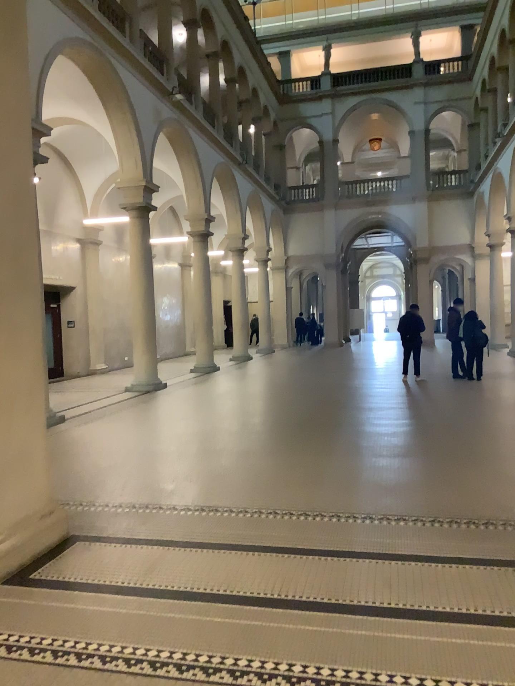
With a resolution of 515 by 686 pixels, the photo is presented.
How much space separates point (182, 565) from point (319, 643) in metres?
1.19

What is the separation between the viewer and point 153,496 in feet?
15.8

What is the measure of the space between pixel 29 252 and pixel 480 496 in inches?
152

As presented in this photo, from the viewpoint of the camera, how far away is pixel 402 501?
451 centimetres

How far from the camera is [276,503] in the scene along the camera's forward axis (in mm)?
4574

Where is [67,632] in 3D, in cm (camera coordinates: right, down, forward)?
(-94, 148, 284)

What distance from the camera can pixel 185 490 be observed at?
193 inches

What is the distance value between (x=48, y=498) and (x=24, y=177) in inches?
91.4

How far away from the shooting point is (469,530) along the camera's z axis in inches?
156

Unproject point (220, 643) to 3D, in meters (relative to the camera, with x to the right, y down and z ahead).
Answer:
(-0.17, 1.47, 2.71)

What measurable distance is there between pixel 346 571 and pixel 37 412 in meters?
2.34

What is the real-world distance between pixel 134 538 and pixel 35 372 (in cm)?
137

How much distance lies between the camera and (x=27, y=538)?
12.3 ft

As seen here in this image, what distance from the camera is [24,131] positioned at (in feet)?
13.2

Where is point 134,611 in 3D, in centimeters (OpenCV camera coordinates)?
(-65, 147, 302)

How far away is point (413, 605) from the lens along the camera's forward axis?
299 cm

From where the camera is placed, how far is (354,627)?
2793 millimetres
